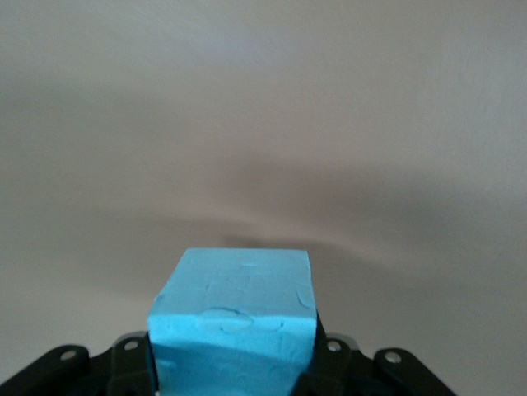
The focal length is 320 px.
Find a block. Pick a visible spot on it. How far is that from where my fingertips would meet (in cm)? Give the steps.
Where the fingertips would meet: pixel (244, 315), depth ≈ 16.4 cm
Block: pixel (233, 315), depth ≈ 11.3 cm
Forward = object depth - fingertip depth = 11.3 - 16.4 = -5.1 cm
Right of the fingertips ≈ -0.1 cm
Down from the fingertips ≈ -1.8 cm
Total distance = sqrt(forward^2 + right^2 + down^2) = sqrt((-5.1)^2 + (-0.1)^2 + (-1.8)^2) = 5.4 cm
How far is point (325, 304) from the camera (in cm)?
22.7
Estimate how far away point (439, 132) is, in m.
0.186
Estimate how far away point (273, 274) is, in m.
0.140
